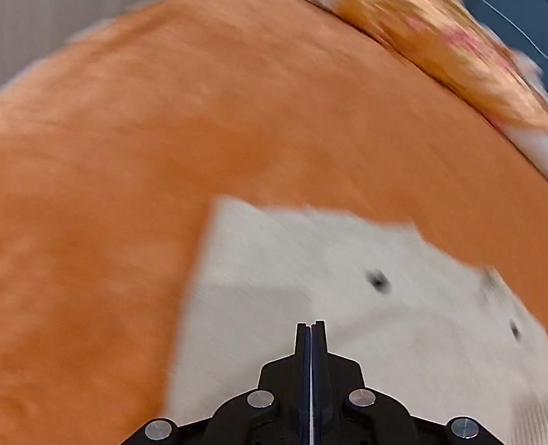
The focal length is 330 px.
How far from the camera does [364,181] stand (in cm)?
37.3

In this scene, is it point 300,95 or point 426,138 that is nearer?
point 300,95

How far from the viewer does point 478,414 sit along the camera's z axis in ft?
0.734

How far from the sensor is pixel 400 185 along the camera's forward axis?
0.396m

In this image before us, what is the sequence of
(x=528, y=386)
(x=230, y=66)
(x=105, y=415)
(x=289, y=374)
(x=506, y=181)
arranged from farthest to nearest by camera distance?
(x=506, y=181) → (x=230, y=66) → (x=528, y=386) → (x=105, y=415) → (x=289, y=374)

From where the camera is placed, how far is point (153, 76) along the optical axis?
1.163 feet

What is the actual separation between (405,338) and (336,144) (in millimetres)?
247

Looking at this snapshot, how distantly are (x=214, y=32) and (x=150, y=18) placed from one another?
0.115 metres

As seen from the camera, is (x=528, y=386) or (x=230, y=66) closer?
(x=528, y=386)

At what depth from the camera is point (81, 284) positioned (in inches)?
7.87

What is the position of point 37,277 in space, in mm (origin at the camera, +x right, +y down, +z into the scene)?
(-173, 34, 188)

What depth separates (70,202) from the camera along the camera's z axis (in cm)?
23.1

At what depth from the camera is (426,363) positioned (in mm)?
245

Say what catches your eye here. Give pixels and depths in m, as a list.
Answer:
- cream knit sweater [311, 279]: 0.258 m
- orange blanket [100, 268]: 0.212 m
- patterned orange pillow [443, 41]: 0.681 m

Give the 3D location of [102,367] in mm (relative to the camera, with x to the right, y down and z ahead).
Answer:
(-114, 89, 174)

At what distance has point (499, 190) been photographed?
0.518 m

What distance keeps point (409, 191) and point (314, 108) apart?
0.170m

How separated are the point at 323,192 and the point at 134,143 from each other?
0.199 meters
